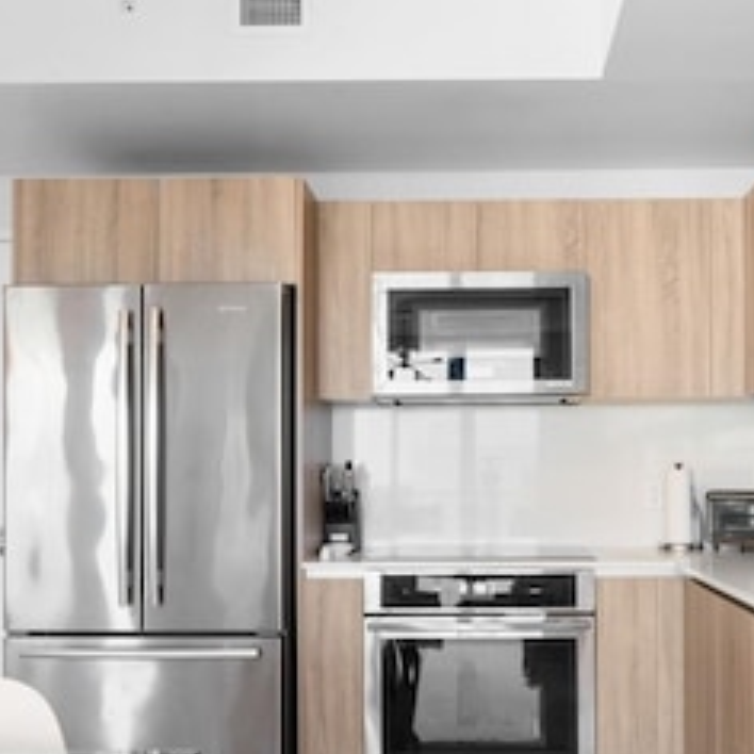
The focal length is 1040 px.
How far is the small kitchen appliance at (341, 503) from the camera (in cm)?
378.1
